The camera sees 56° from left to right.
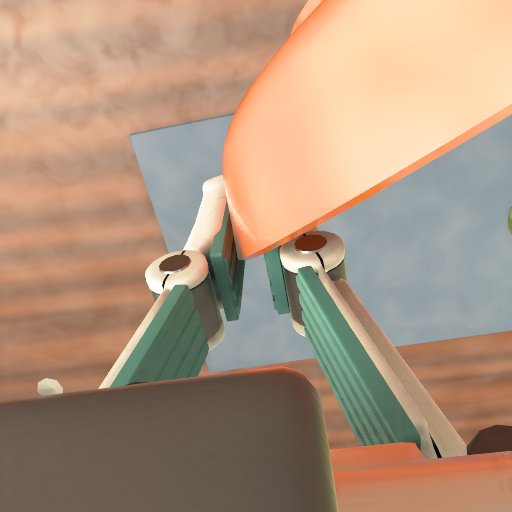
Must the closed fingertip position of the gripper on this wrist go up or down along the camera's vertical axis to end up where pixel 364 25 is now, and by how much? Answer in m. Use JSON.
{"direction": "up", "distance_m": 0.028}

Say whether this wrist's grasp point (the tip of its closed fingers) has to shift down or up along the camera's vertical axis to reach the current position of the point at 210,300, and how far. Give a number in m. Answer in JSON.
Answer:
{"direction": "down", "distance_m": 0.025}

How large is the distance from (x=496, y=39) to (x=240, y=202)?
69mm

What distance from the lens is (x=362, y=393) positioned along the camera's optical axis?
0.279 ft

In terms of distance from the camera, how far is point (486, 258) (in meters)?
0.463

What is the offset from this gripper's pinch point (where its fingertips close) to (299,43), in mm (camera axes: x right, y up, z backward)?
(10, 30, 74)

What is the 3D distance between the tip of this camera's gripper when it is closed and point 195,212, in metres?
0.276

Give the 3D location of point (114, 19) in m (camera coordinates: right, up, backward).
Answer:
(-0.107, 0.179, -0.364)

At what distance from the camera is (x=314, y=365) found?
54.4 centimetres

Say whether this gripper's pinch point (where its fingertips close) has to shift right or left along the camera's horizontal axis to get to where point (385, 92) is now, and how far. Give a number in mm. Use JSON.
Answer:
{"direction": "right", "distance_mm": 23}

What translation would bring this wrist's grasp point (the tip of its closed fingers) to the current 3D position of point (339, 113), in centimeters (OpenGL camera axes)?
(1.6, 1.3, 8.3)

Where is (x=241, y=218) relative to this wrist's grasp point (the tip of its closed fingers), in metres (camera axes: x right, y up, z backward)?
(-0.003, -0.003, 0.045)

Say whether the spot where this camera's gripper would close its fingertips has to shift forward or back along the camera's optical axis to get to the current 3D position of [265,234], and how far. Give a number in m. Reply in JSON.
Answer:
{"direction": "back", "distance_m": 0.059}

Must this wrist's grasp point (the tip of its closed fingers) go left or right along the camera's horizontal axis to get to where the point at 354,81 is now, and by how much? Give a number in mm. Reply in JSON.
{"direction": "right", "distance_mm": 19}

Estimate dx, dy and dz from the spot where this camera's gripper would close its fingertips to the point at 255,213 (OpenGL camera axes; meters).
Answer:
(0.001, -0.003, 0.056)

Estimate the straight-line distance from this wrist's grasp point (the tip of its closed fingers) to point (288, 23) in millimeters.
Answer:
253

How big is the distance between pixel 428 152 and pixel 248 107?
0.167 feet

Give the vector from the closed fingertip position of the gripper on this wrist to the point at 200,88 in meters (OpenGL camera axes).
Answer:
(-0.044, 0.122, -0.217)

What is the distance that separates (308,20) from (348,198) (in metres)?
0.040

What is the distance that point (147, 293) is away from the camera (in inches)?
19.49
